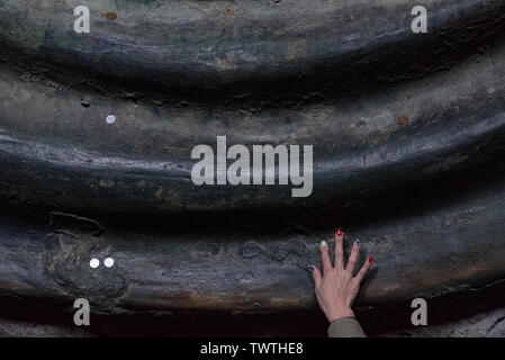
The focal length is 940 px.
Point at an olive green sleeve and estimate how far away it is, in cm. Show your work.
Position in the image: (345, 329)
Edge pixels: (328, 327), (362, 329)
Size in the image = √((362 − 328)² + (329 − 327)²) = 34 px
Physical size ≈ 7.0 cm
Distance from the camera = focal length × physical size ÷ size in the image = 940 × 7.0 ÷ 34 = 193.5 cm
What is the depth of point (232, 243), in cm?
205.4
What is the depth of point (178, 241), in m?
2.05
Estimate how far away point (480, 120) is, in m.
1.97
